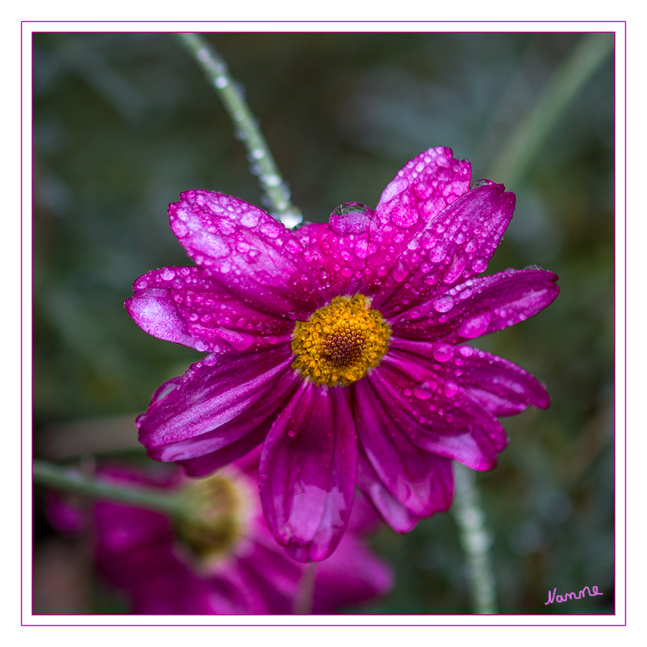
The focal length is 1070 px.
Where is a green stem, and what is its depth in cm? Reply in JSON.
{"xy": [244, 128], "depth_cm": 14.8}
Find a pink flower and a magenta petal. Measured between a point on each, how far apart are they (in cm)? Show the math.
Pink flower: pixel (342, 348), depth ≈ 14.0 cm
Magenta petal: pixel (309, 472), depth ≈ 14.0 cm
Gap across the image ≈ 1.7 cm
Depth gap = 14.0 - 14.0 = 0.0 cm
Straight-line distance = √(gap across the image² + depth gap²) = √(1.7² + 0.0²) = 1.7 cm
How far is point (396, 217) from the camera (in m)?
0.132
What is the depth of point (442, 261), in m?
0.133
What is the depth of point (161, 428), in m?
0.133
